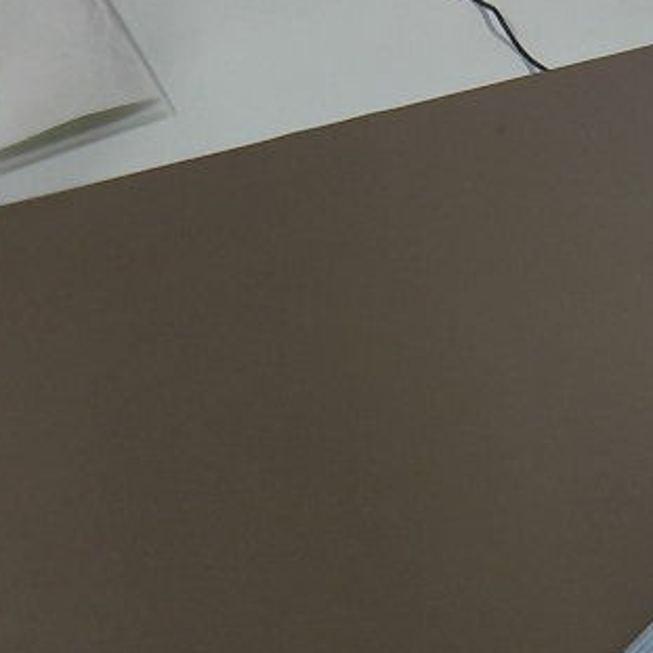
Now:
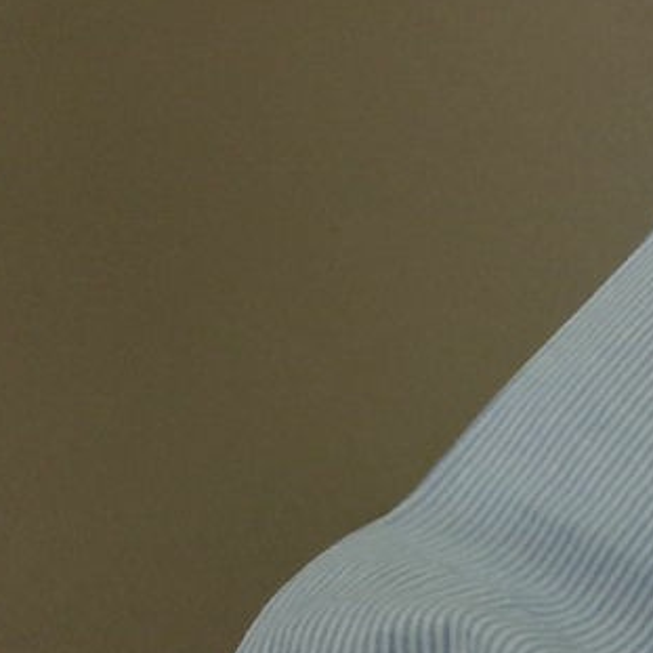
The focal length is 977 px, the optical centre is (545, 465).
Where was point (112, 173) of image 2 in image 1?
[348, 420]
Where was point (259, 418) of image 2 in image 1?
[462, 641]
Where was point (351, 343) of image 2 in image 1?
[532, 585]
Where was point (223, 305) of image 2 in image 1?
[435, 543]
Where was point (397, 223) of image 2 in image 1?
[567, 486]
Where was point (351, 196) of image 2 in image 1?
[532, 459]
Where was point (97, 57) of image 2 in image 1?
[334, 316]
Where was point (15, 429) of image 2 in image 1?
[279, 631]
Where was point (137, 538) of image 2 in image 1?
out of view
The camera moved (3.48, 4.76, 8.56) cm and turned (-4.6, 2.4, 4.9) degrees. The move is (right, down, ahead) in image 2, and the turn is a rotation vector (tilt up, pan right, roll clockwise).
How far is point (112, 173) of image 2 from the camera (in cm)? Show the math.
Same point in image 1: (348, 420)
Lens distortion: small
With the camera's turn undone = (348, 420) rotated by (4.6, -2.4, -4.9) degrees = (297, 359)
Parallax in y = 359 − 173 = 186 px
Pixels from centre = 359 − 465 = -106 px
Depth = (focal length × move down − pixels from centre × move ahead) ÷ parallax = (977 × 4.76 − (-106) × 8.56) ÷ 186 = (4650.52 − (-907.36)) ÷ 186 = 5557.88 ÷ 186 = 29.9 cm
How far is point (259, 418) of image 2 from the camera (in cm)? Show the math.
Same point in image 1: (462, 641)
Lens distortion: small
With the camera's turn undone = (462, 641) rotated by (4.6, -2.4, -4.9) degrees = (434, 570)
Parallax in x = 434 − 259 = 175 px
Pixels from centre = 434 − 545 = -111 px
Depth = (focal length × move right − pixels from centre × move ahead) ÷ parallax = (977 × 3.48 − (-111) × 8.56) ÷ 175 = (3399.96 − (-950.16)) ÷ 175 = 4350.12 ÷ 175 = 24.9 cm
